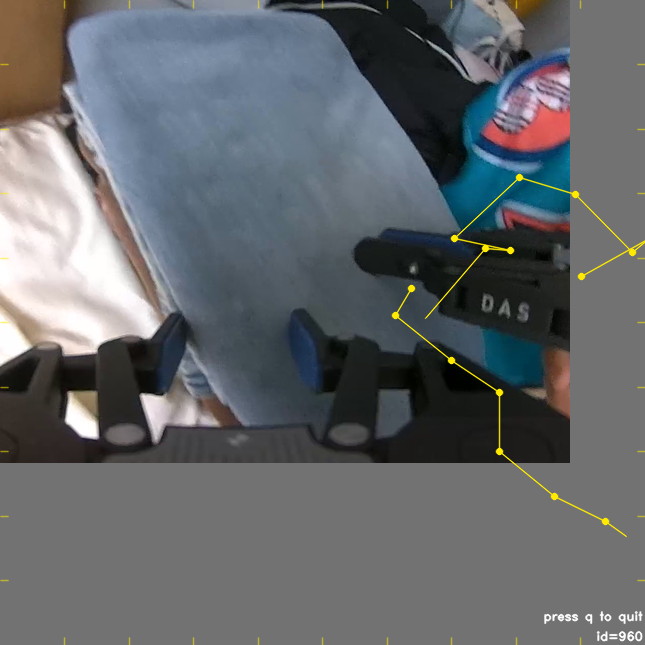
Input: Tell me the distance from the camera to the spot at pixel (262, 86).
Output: ~21.7 cm
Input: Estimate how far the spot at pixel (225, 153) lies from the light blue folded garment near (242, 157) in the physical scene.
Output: ~0.9 cm
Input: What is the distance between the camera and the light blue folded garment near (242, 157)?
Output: ~18.9 cm
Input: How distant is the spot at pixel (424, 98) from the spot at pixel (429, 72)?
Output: ~4.4 cm
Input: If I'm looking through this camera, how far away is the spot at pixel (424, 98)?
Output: ~44.5 cm
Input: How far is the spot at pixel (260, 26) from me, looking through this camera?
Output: ~23.1 cm
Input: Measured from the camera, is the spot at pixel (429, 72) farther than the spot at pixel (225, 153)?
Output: Yes
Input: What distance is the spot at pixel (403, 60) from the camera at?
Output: ~46.1 cm
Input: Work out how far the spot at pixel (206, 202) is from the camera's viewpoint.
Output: ~16.8 cm
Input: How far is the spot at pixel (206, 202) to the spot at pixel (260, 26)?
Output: ~14.1 cm
